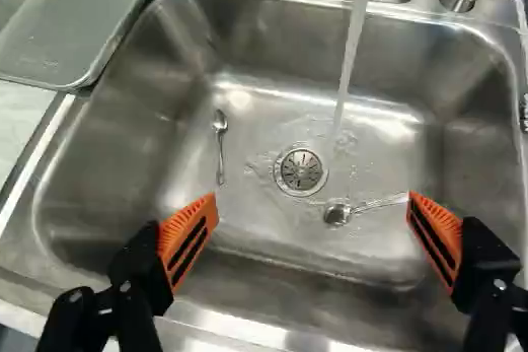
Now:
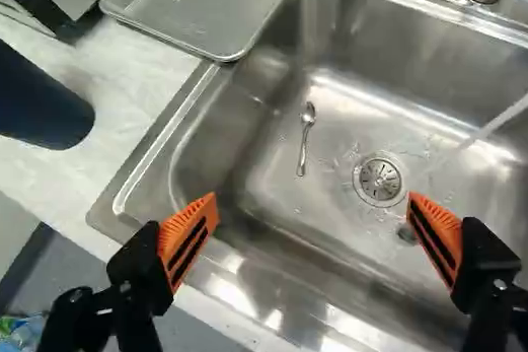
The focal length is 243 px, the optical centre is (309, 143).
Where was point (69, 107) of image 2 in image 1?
out of view
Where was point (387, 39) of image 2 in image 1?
[264, 32]
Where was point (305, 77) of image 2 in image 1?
[207, 85]
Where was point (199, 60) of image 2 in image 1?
[54, 93]
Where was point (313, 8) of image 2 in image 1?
[181, 16]
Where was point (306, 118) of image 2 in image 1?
[217, 125]
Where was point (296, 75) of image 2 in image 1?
[197, 85]
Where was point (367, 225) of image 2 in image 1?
[293, 217]
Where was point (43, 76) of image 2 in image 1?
out of view
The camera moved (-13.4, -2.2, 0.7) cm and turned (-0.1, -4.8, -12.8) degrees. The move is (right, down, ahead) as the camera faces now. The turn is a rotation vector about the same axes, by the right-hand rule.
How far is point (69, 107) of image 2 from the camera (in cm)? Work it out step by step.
In image 1: out of view, so can't triangulate
Depth by eye: about 26.7 cm
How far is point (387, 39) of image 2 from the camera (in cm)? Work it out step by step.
In image 1: (264, 32)
Lens distortion: small
Without the rotation = (264, 32) rotated by (0.1, 4.8, 12.8) degrees = (310, 27)
Parallax in x = 310 - 387 = -77 px
Pixels from centre = 310 - 309 = 1 px
Depth = (focal length * move right - pixels from centre * move ahead) / parallax = (243 * (-13.4) - 1 * 0.7) / (-77) = (-3256.2 - 0.7) / (-77) = -3256.9 / (-77) = 42.3 cm
